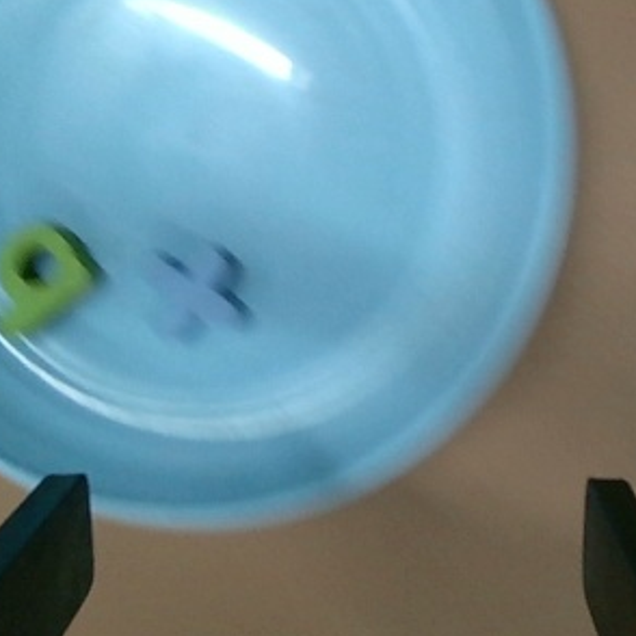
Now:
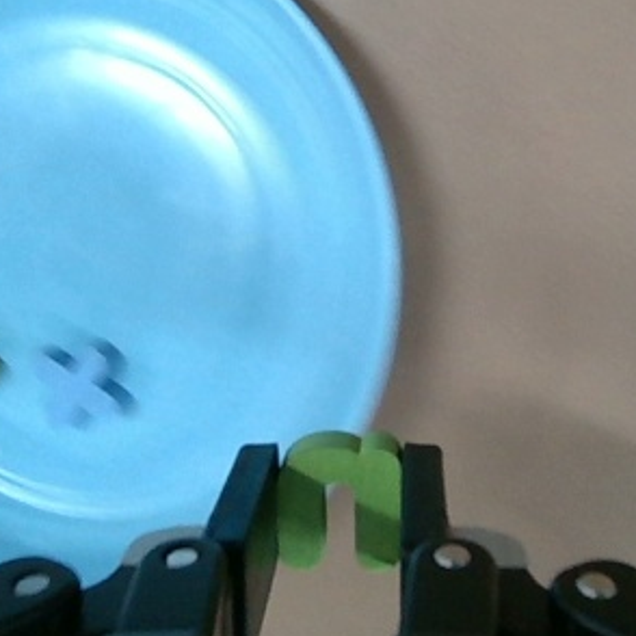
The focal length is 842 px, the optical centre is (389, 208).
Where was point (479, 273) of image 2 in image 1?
[626, 189]
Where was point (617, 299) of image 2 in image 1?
out of view
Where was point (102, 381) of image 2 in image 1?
[221, 288]
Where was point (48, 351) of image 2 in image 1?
[161, 256]
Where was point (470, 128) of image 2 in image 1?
[627, 39]
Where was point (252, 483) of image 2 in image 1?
on the gripper
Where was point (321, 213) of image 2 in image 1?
[477, 116]
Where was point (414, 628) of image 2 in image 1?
on the gripper
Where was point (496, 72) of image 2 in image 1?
out of view
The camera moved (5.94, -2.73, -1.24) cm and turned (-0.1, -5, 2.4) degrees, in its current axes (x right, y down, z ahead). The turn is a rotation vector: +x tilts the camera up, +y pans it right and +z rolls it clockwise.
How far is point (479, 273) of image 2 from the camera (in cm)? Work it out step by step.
Match in image 1: (626, 189)
Lens distortion: small
With the camera's turn undone = (626, 189) rotated by (0.1, 5, -2.4) degrees = (706, 175)
Disparity in x = 706 - 479 = 227 px
Pixels from centre = 706 - 389 = 317 px
Depth = (focal length · move right - pixels from centre · move ahead) / disparity = (842 · 5.94 - 317 · (-1.24)) / 227 = (5001.48 - (-393.08)) / 227 = 5394.56 / 227 = 23.8 cm
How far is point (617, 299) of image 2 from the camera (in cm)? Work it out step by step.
Match in image 1: out of view, so can't triangulate
Depth by eye ≈ 23.2 cm
